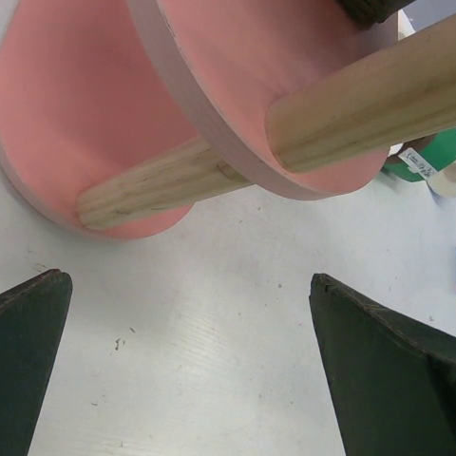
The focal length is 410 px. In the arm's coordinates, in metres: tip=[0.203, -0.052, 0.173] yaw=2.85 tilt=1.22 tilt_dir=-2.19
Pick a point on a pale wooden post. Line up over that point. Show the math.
Pale wooden post: at (153, 181)
Where the gripper would land: (29, 296)
Offset right in the image ≈ 0.016 m
Offset up in the image ≈ 0.054 m
Image right, in the arm's axes = (cos(yaw), sin(yaw)) = (cos(2.85), sin(2.85)) = (-0.958, 0.287)
Image up, in the arm's axes = (-sin(yaw), cos(yaw)) = (-0.287, -0.958)
Move = offset right · image right + offset up · image up = 0.016 · (-0.958, 0.287) + 0.054 · (-0.287, -0.958) = (-0.031, -0.047) m
Goal = tip + move = (0.203, -0.052) + (-0.031, -0.047) = (0.172, -0.099) m
Distance to move = √((-0.031)² + (-0.047)²) = 0.056 m
Lined up already (within 0.02 m)? 0.056 ≥ 0.02, so no
